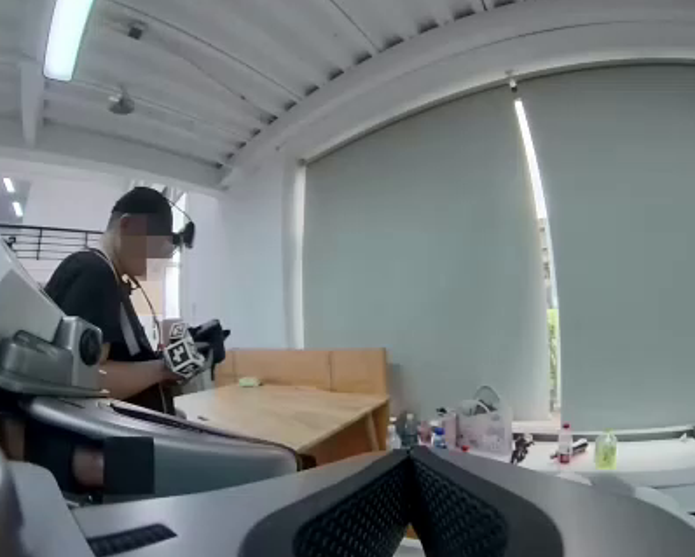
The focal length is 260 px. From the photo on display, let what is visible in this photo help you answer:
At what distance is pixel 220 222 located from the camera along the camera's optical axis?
2813 millimetres

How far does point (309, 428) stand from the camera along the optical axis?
0.976m

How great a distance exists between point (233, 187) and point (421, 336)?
240.2 cm

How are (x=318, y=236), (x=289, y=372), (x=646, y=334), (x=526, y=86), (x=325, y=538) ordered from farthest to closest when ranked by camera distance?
(x=318, y=236), (x=289, y=372), (x=526, y=86), (x=646, y=334), (x=325, y=538)

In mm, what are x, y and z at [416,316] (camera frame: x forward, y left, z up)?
(1473, -391, -219)

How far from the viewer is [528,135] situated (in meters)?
1.154

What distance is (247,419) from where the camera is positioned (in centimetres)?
112.6

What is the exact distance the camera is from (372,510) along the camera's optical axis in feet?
0.237

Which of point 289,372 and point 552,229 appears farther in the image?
point 289,372

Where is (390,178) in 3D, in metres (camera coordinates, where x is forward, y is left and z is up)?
(1.696, -0.257, 0.655)

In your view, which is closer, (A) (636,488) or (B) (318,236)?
(A) (636,488)

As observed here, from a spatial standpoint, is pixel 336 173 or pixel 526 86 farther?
pixel 336 173

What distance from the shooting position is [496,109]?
1.286m

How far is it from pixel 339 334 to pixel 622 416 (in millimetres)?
1724

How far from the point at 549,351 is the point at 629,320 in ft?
1.379

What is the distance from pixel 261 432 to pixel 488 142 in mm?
1830

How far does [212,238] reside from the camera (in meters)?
2.928

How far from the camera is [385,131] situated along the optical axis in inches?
70.02

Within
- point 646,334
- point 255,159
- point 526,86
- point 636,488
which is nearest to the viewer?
point 636,488

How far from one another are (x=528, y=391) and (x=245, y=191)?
9.090 ft

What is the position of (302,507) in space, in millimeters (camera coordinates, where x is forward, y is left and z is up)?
(61, 17, -64)

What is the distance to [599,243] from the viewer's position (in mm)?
866

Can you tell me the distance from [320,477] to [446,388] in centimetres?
145.9
